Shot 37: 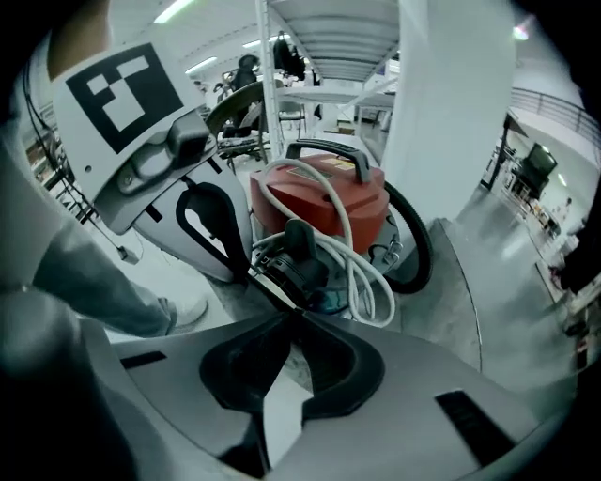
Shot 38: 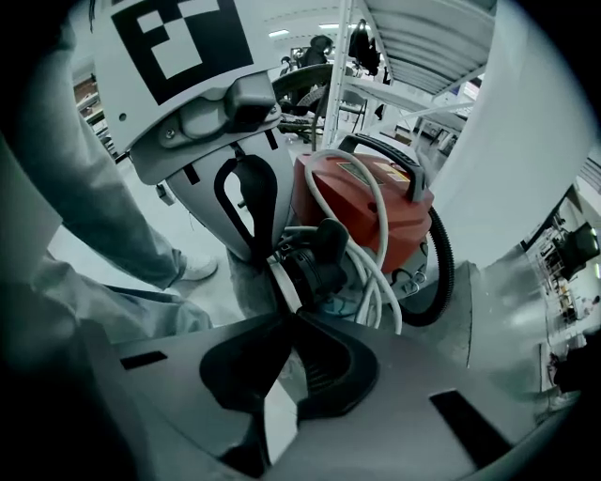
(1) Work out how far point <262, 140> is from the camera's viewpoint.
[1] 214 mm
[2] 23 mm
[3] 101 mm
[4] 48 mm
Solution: [3] 101 mm
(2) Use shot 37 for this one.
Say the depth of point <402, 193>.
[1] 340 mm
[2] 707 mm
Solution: [1] 340 mm
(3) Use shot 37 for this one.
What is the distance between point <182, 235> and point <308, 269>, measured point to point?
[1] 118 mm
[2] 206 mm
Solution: [1] 118 mm
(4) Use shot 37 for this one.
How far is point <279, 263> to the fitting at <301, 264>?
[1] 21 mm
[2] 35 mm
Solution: [1] 21 mm
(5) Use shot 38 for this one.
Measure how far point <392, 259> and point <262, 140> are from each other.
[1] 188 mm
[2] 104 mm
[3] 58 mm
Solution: [1] 188 mm
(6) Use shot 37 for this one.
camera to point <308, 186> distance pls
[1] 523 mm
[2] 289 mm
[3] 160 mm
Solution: [3] 160 mm
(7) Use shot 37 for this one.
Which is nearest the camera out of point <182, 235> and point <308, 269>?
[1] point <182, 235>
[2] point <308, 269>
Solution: [1] point <182, 235>
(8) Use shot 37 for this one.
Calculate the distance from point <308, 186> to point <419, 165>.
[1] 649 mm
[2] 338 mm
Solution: [2] 338 mm
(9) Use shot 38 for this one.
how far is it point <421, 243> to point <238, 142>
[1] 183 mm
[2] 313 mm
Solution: [2] 313 mm
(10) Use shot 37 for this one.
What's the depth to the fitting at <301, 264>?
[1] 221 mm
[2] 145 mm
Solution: [2] 145 mm
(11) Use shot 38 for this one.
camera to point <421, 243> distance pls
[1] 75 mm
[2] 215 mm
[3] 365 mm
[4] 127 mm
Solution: [2] 215 mm
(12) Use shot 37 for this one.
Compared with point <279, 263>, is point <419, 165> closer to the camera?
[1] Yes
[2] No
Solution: [2] No
